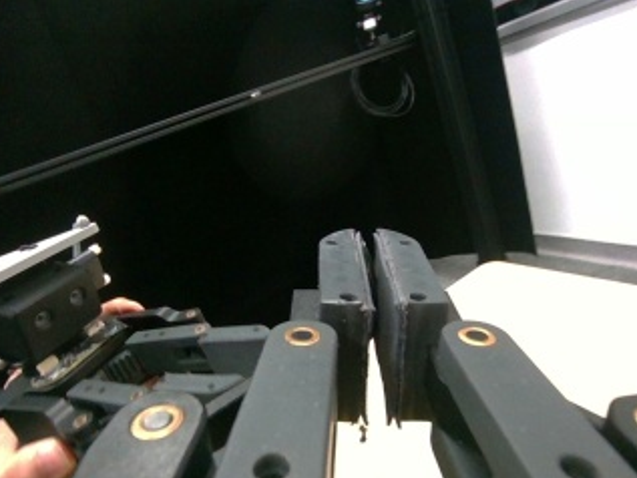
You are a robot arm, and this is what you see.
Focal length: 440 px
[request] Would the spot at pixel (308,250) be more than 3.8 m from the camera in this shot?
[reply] Nope
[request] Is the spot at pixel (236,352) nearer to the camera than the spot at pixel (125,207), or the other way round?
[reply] The spot at pixel (236,352)
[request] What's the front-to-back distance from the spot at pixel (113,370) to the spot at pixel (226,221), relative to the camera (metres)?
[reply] 1.145 m
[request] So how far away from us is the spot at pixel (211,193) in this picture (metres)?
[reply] 1.318 m
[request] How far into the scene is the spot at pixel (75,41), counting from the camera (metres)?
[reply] 1.071 m
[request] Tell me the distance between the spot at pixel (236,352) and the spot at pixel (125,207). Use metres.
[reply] 1.117 m
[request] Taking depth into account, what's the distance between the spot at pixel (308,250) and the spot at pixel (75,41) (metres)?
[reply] 0.894 m
